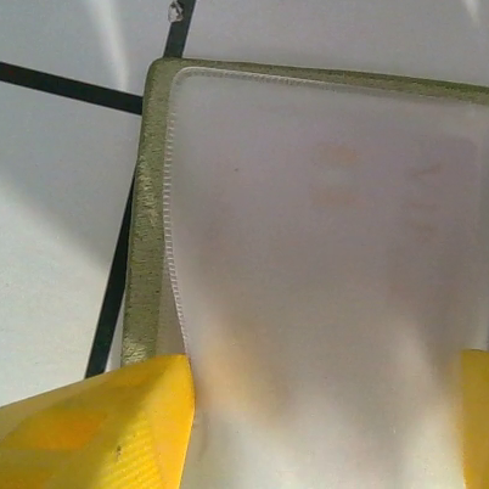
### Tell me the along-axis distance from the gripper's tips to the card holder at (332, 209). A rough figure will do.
20 millimeters more.

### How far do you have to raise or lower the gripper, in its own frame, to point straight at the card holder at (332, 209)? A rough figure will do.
The gripper should go 27 millimeters up.

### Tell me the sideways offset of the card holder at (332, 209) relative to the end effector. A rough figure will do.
From here, 3 millimeters to the right.

